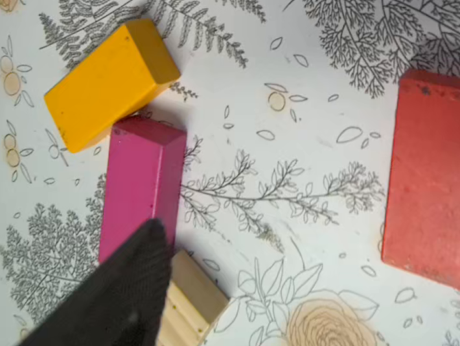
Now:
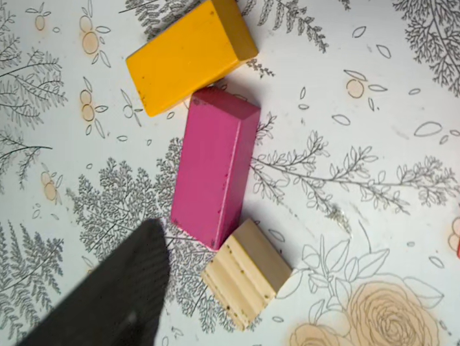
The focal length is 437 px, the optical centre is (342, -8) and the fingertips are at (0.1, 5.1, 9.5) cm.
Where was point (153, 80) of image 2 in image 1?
[72, 115]
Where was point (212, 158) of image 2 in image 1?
[138, 189]
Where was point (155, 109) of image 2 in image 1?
[77, 145]
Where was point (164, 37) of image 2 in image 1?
[82, 69]
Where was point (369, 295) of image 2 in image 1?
[307, 314]
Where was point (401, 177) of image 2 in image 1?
[328, 187]
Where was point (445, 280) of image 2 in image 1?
[378, 288]
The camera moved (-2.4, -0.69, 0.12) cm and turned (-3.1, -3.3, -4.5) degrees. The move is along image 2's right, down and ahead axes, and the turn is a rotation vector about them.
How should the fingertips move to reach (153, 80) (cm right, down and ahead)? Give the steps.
Same point in image 1: (72, 115)
Lens distortion: small
With the camera's turn undone = (72, 115) rotated by (3.1, 3.3, 4.5) degrees = (101, 67)
Shift in x = 101 - 153 = -52 px
Pixels from centre = 101 - 342 = -241 px
Depth = (focal length · move right - pixels from centre · move ahead) / shift = (437 · (-2.4) - (-241) · 0.12) / (-52) = (-1048.8 - (-28.92)) / (-52) = -1019.88 / (-52) = 19.6 cm
Right of the camera ≈ -8.5 cm
Down from the camera ≈ 3.7 cm
Offset = (right, down, depth) - fingertips = (-8.5, 3.7, 19.6) - (0.1, 5.1, 9.5) = (-8.6, -1.4, 10.1) cm
If I closed now, would that point be between the fingertips? no
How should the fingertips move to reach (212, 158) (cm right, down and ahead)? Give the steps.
Same point in image 1: (138, 189)
Lens distortion: small
With the camera's turn undone = (138, 189) rotated by (3.1, 3.3, 4.5) degrees = (159, 142)
Shift in x = 159 - 212 = -53 px
Pixels from centre = 159 - 342 = -183 px
Depth = (focal length · move right - pixels from centre · move ahead) / shift = (437 · (-2.4) - (-183) · 0.12) / (-53) = (-1048.8 - (-21.96)) / (-53) = -1026.84 / (-53) = 19.4 cm
Right of the camera ≈ -5.8 cm
Down from the camera ≈ 6.9 cm
Offset = (right, down, depth) - fingertips = (-5.8, 6.9, 19.4) - (0.1, 5.1, 9.5) = (-5.9, 1.8, 9.9) cm
If I closed now, would that point be between the fingertips? no
